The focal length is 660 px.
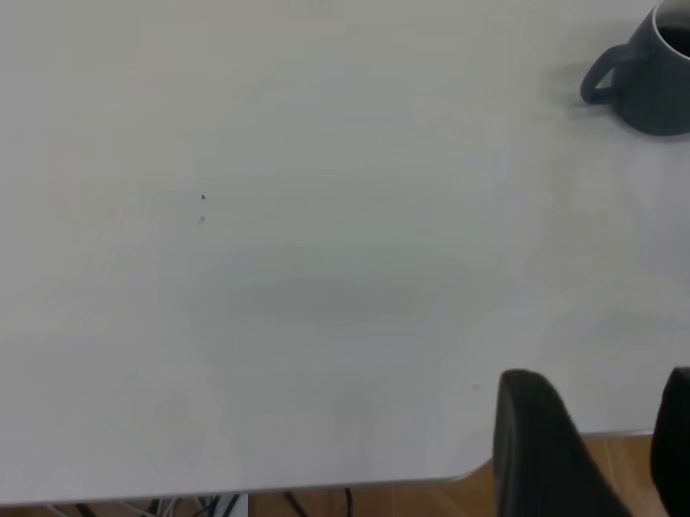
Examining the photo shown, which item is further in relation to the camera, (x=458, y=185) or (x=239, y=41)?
(x=239, y=41)

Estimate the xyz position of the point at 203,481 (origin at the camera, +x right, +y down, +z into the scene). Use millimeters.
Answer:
(-101, 146, 450)

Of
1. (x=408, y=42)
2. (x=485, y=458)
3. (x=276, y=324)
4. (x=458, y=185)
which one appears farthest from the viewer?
(x=408, y=42)

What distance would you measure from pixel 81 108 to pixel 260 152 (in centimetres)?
16.6

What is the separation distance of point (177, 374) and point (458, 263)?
230 millimetres

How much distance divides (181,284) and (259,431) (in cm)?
13.1

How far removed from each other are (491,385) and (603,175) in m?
0.211

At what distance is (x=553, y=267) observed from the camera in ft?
1.704

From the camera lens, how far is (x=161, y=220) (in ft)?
1.767

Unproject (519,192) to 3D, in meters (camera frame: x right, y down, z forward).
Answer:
(0.138, -0.062, 0.549)

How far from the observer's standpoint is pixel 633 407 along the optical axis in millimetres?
472

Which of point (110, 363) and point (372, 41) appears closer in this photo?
point (110, 363)

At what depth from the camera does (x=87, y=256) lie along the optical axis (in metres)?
0.524

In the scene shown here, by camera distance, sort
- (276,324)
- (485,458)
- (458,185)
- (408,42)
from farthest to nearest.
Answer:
1. (408,42)
2. (458,185)
3. (276,324)
4. (485,458)

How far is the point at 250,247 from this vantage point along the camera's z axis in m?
0.527

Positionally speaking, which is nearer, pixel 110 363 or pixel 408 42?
pixel 110 363

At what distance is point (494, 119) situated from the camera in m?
0.582

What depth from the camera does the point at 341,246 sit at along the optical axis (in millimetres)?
528

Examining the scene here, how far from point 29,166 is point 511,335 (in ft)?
1.373

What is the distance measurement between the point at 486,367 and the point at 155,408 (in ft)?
0.786

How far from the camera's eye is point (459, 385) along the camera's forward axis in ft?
1.570

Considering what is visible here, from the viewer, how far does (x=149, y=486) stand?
449 mm

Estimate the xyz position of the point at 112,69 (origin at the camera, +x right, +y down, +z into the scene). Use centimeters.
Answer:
(-21.8, -18.0, 60.6)
